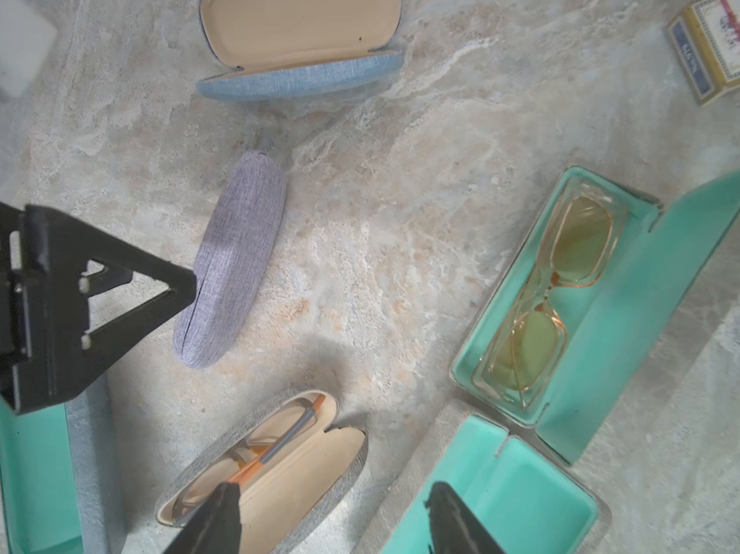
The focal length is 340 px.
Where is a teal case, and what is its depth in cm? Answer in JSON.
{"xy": [614, 315], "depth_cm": 20.5}
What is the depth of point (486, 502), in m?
0.24
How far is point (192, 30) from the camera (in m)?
0.33
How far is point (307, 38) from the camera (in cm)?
29.1
